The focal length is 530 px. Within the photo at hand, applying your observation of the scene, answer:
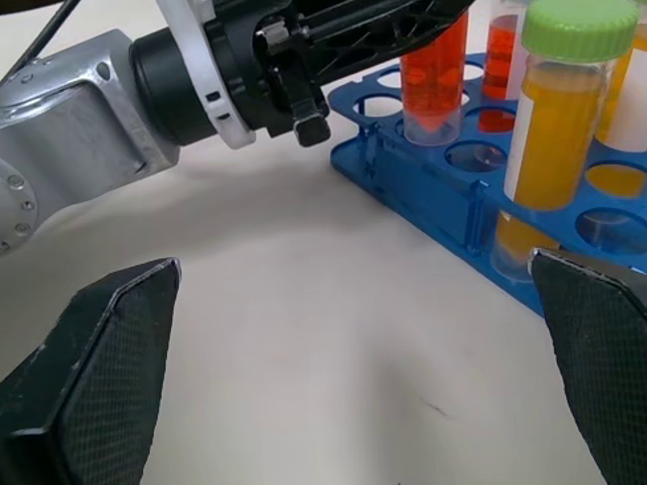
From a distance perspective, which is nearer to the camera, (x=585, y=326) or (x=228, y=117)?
(x=585, y=326)

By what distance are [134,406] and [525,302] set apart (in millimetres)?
190

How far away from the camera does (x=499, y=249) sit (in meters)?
0.236

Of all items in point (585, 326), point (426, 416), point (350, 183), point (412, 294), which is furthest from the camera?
point (350, 183)

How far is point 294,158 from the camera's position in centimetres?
32.9

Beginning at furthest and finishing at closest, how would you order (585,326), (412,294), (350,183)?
(350,183)
(412,294)
(585,326)

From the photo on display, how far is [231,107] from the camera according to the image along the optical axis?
0.663ft

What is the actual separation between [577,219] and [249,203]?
0.165 m

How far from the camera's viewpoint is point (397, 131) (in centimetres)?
26.7

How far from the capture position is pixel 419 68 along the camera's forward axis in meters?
0.229

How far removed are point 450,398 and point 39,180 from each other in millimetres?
178

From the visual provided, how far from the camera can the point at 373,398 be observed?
196mm

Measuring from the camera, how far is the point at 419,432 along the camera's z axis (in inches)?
7.26

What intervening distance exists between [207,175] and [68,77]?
0.427 feet

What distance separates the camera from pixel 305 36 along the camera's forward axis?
0.629 ft

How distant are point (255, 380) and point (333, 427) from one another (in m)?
0.036

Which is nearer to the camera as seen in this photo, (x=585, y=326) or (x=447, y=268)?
(x=585, y=326)

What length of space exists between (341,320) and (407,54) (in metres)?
0.118

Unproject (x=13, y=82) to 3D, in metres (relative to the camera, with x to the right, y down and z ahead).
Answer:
(-0.122, -0.063, 0.200)

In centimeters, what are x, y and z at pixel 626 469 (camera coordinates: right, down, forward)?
(4.1, 3.1, 7.3)

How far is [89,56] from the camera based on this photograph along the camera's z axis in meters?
0.197

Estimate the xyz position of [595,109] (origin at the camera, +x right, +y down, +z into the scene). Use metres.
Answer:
(0.098, -0.048, 0.192)
